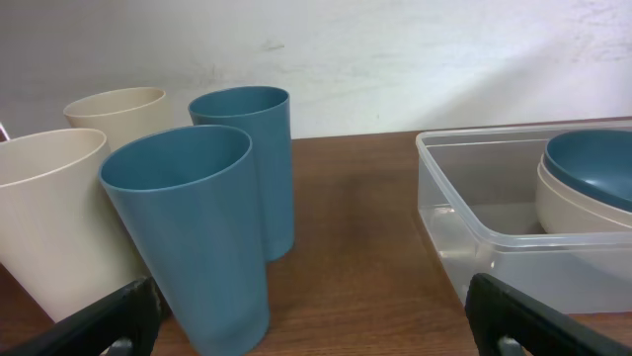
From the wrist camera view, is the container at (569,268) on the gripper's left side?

No

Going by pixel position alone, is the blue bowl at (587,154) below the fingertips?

No

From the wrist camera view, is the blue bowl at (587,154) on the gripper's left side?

No

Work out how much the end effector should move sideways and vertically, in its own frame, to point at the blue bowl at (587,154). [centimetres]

Right: 30.8 centimeters, down: 6.2 centimeters

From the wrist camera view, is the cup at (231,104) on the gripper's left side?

Yes

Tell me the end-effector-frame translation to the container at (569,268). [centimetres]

Right: 18.4 centimeters, down: 8.8 centimeters, forward: 10.8 centimeters

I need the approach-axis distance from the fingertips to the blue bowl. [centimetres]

26.7 centimeters

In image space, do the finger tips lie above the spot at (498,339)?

Yes

